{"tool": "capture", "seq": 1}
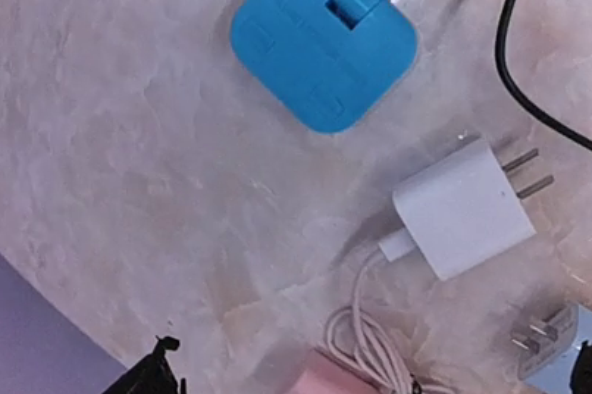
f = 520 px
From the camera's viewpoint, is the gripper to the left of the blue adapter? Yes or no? No.
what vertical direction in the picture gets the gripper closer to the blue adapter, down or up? Up.
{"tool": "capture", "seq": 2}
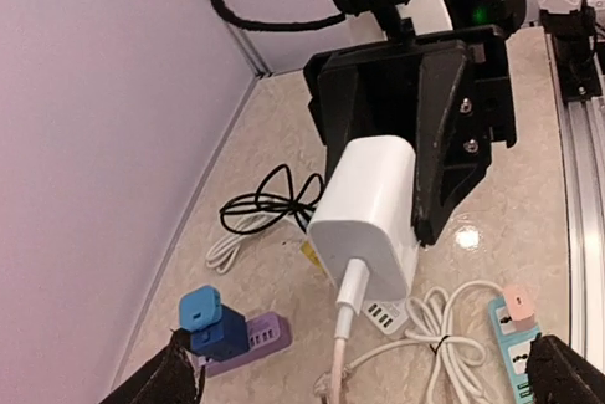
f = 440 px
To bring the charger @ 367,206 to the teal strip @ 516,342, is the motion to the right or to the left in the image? Right.
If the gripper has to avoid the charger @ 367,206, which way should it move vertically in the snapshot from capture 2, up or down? Down.
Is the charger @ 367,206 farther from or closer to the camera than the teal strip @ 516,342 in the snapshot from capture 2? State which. Closer.
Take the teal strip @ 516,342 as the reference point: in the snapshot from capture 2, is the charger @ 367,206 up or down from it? Up.
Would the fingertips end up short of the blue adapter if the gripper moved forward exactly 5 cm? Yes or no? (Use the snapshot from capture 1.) Yes.
